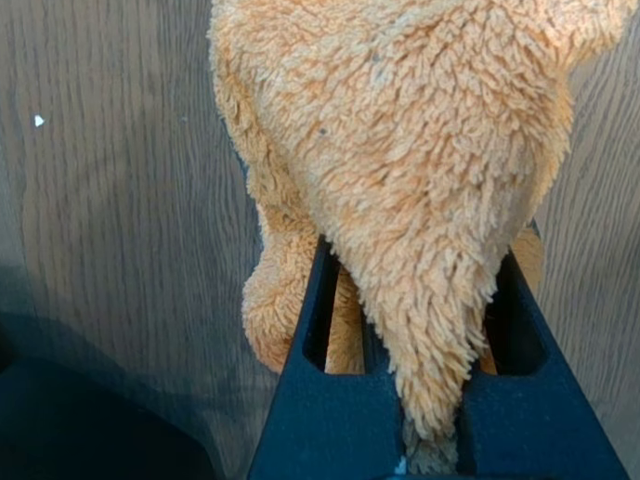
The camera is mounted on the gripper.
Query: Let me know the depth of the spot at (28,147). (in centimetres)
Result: about 42 cm
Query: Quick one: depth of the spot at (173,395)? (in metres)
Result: about 0.53 m
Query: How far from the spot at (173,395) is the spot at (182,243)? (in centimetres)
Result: about 15 cm
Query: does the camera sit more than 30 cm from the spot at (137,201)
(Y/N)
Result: Y
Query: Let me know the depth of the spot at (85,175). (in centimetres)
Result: about 43 cm
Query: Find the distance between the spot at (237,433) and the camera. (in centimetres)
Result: about 55 cm
